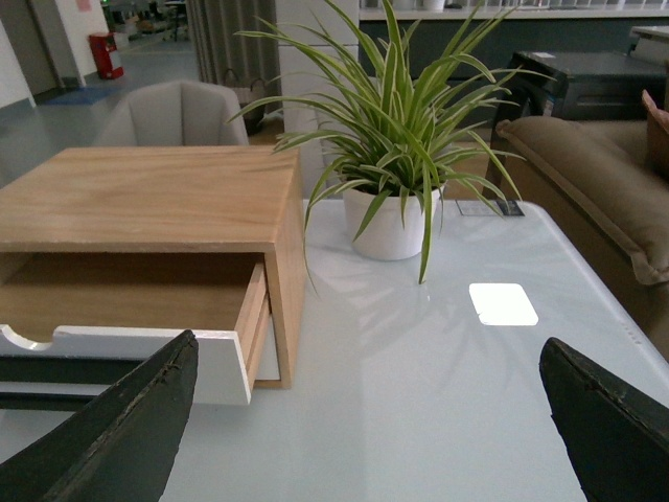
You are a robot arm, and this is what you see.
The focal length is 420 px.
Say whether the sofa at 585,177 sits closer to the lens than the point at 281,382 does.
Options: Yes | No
No
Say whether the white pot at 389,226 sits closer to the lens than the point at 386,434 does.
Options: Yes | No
No
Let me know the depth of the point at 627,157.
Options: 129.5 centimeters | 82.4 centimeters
129.5 centimeters
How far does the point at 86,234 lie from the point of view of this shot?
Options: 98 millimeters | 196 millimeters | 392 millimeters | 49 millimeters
392 millimeters
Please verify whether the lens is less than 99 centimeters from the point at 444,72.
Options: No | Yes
Yes
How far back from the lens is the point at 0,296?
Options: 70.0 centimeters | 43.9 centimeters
43.9 centimeters
